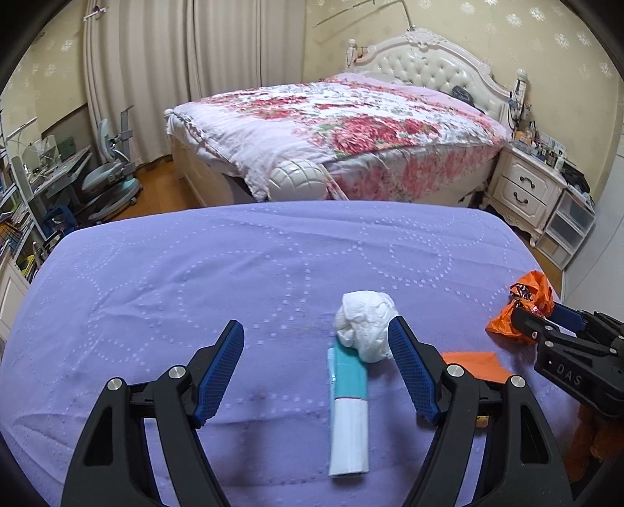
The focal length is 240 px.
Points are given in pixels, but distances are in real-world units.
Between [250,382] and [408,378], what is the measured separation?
0.10 m

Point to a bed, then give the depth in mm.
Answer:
[312, 117], 534 mm

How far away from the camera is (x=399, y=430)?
0.370 feet

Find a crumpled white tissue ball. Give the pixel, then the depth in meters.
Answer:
[365,326], 0.135 meters

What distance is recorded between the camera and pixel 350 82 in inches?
65.33

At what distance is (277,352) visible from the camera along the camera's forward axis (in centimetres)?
15.2

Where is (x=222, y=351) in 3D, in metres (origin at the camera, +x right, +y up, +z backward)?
(-0.037, -0.036, -0.086)

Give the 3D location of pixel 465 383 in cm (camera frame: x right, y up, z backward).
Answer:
(5.1, -4.1, -6.2)

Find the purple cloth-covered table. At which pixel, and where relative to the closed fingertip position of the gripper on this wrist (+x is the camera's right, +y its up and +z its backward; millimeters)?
(195, 265), offset (-112, 31, -74)

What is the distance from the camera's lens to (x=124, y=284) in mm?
186

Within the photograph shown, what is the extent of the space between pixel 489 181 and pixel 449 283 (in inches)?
65.86

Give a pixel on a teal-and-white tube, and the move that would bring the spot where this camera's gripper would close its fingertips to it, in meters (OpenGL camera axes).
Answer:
[349,406], offset (0.019, -0.043, 0.019)

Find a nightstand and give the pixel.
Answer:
(523, 187)

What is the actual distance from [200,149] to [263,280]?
612 millimetres

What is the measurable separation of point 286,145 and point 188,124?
2.064 ft

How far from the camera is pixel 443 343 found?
0.502 ft

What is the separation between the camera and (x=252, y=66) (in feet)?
6.18

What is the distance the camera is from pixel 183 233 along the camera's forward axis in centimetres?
23.7

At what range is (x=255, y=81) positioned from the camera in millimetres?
2030

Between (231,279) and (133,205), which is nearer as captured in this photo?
(231,279)

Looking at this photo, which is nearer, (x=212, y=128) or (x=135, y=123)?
(x=212, y=128)

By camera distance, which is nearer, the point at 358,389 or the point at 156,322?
the point at 358,389
